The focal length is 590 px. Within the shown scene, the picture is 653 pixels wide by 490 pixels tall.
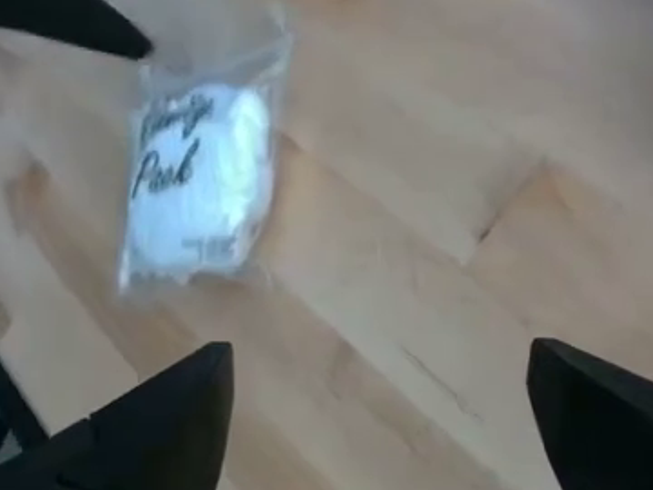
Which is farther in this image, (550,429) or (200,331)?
(200,331)

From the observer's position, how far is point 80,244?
290mm

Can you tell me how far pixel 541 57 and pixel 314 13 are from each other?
9.2cm

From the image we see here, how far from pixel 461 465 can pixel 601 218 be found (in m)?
0.088

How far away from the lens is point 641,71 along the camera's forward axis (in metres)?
0.173

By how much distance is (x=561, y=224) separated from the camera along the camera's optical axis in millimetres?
179

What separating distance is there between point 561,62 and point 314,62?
0.092 metres

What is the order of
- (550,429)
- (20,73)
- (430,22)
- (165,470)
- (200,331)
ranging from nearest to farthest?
(165,470)
(550,429)
(430,22)
(200,331)
(20,73)

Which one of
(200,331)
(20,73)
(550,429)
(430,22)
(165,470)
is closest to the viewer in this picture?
(165,470)

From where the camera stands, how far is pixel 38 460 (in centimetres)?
6.4

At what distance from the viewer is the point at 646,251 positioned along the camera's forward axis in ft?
0.545

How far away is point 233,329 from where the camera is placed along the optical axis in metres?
0.237

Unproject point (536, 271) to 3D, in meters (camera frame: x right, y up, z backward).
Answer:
(0.065, -0.008, -0.181)

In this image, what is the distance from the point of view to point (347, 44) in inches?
8.90

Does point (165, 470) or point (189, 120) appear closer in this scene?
point (165, 470)

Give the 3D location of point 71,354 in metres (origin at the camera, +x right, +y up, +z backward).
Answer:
(-0.123, -0.053, -0.284)

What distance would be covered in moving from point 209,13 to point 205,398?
21.8 centimetres

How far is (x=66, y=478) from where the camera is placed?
6.0 cm

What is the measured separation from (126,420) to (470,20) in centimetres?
17.7

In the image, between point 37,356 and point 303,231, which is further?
point 37,356

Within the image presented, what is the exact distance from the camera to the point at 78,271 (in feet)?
0.947

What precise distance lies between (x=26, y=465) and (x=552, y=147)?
16.7 cm

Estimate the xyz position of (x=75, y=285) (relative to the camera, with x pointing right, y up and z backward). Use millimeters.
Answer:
(-122, -20, -289)
